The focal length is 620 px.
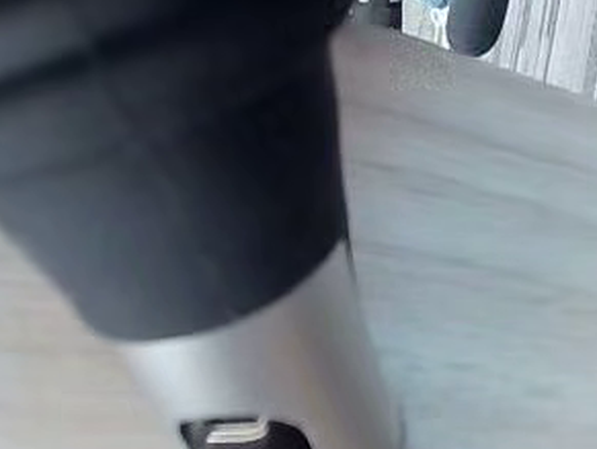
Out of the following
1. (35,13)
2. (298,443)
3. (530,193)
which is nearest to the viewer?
(35,13)

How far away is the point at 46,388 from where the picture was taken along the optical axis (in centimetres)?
8.8

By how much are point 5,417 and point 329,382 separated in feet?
0.151

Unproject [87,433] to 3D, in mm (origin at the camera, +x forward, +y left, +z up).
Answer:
(88, 29, -29)

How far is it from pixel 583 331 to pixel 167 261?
4.09 inches

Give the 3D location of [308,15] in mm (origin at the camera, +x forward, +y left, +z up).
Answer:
(61, -1, 21)

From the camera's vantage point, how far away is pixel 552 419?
0.123 metres

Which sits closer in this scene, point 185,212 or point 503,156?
point 185,212

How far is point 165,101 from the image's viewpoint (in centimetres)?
5.5

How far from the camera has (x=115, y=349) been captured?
0.245ft

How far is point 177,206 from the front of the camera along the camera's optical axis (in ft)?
0.198

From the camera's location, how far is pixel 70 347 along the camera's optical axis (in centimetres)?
8.9

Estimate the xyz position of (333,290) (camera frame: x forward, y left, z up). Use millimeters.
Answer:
(75, -4, -8)

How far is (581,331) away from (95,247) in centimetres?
10.9

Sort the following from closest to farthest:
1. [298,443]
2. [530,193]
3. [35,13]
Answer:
1. [35,13]
2. [298,443]
3. [530,193]

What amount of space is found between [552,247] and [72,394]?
10.3 cm

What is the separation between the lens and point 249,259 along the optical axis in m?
0.065

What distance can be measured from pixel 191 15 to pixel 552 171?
0.112 meters

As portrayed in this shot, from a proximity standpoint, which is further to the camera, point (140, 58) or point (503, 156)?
point (503, 156)

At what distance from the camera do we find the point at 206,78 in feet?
0.182

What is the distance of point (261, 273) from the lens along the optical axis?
0.067 meters

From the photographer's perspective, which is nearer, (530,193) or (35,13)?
(35,13)
